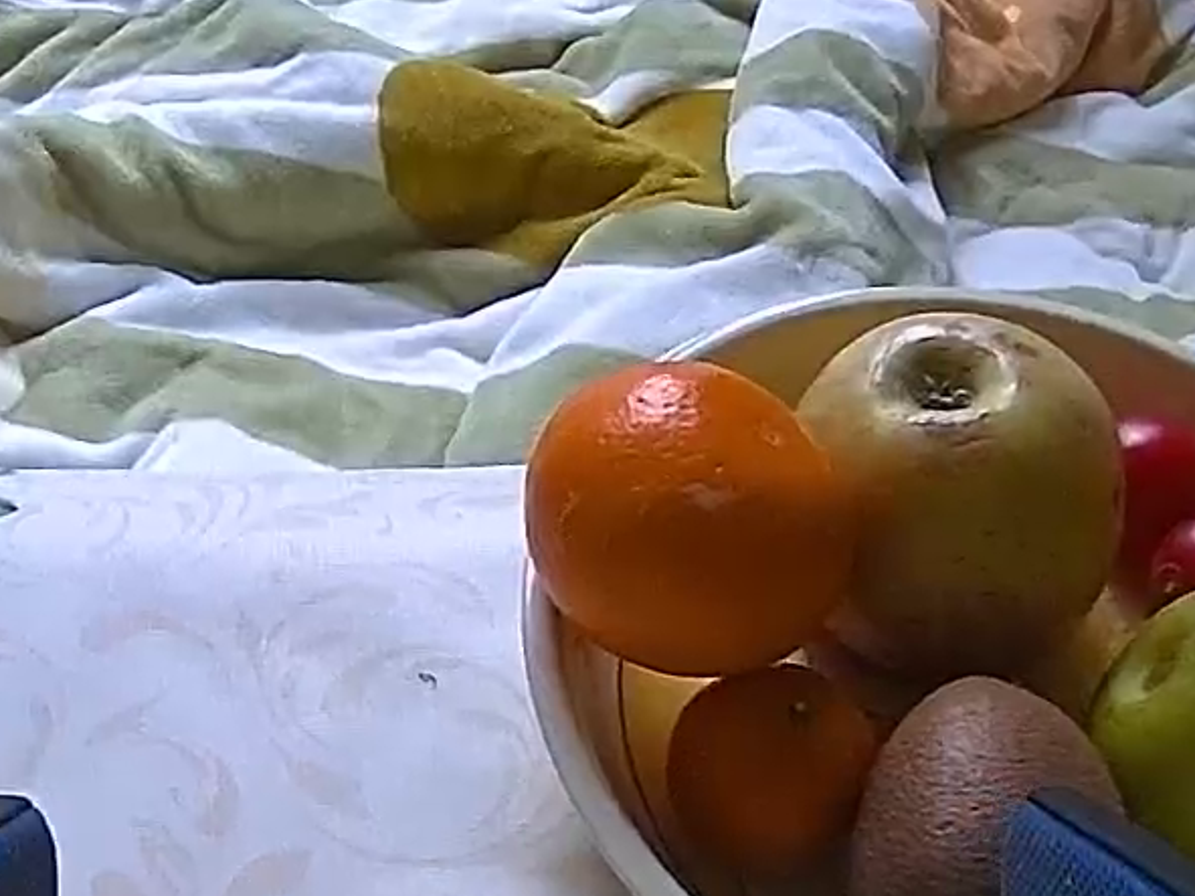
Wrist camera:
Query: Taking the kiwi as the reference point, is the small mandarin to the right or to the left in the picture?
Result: Left.
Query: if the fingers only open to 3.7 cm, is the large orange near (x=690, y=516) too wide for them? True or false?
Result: True.
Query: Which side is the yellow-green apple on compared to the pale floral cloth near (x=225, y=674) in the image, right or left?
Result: Right.
